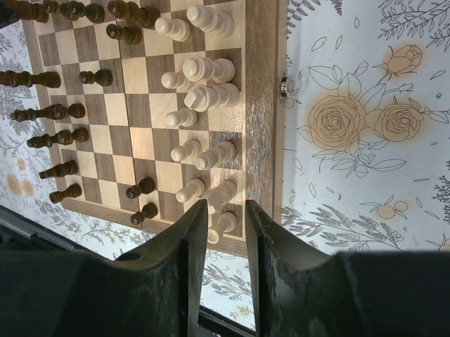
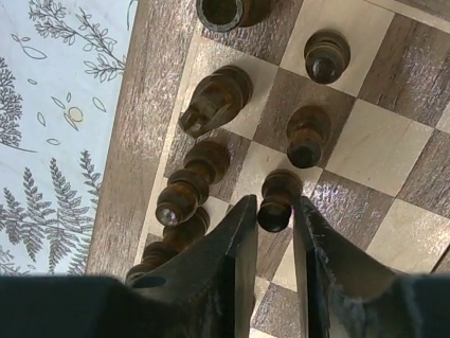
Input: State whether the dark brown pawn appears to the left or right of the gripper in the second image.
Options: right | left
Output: right
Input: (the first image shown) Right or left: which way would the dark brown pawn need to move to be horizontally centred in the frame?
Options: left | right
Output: right
